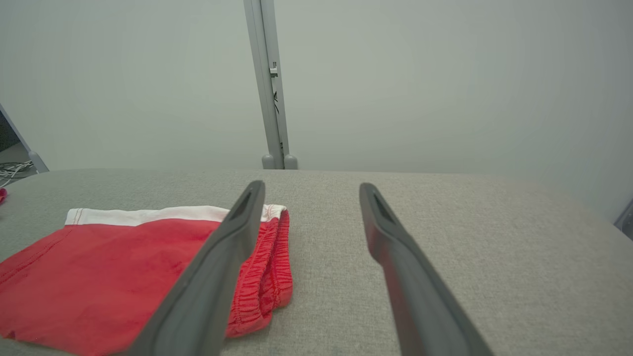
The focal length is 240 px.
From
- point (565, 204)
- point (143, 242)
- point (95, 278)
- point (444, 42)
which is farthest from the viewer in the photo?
point (444, 42)

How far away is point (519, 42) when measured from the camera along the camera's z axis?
481 mm

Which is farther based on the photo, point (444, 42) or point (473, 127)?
point (473, 127)

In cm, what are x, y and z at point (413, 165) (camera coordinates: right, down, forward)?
(27.8, -2.7, 67.2)

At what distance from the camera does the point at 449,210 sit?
0.31 meters

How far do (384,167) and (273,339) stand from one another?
0.57 metres

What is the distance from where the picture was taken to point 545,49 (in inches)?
18.82

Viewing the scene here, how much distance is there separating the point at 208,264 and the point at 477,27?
0.64 metres

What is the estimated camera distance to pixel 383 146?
656mm

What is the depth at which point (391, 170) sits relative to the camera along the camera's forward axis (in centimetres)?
69.2

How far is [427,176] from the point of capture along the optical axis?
394mm

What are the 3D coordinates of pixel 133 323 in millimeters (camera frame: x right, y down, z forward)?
(-141, 116, 182)

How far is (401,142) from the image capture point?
64.1 cm

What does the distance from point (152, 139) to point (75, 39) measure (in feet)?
1.04

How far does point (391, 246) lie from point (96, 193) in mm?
492

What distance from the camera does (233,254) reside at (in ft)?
0.24

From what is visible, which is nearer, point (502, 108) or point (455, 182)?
point (455, 182)

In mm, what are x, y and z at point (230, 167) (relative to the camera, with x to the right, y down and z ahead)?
(-266, -23, 770)

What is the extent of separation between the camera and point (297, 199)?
340 millimetres

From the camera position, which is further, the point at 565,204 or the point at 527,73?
the point at 527,73

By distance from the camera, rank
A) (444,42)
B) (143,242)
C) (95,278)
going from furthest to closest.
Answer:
(444,42), (143,242), (95,278)

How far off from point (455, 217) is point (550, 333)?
0.14 meters

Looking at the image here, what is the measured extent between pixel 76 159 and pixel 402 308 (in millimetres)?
1199
